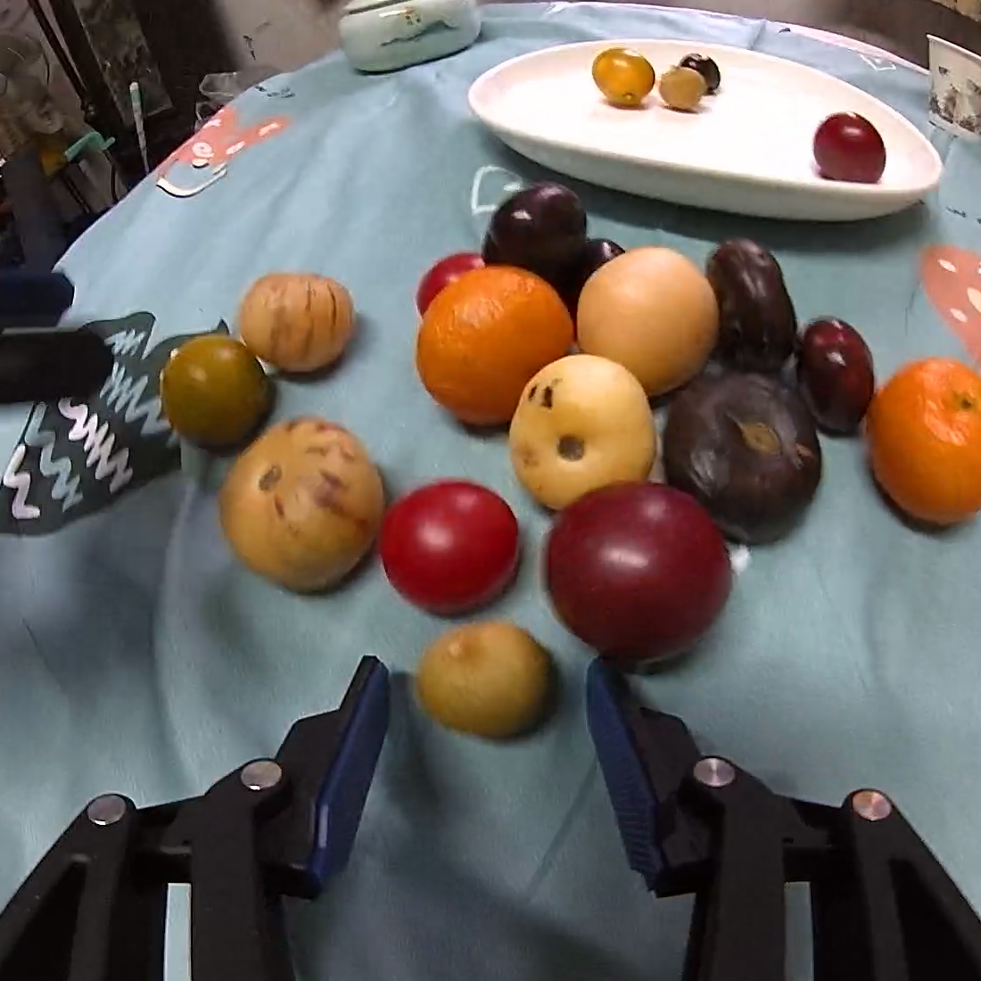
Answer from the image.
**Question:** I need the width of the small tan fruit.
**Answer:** 1.1 inches

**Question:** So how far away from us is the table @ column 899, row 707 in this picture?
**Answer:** 4.1 inches

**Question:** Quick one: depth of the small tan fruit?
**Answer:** 4.2 inches

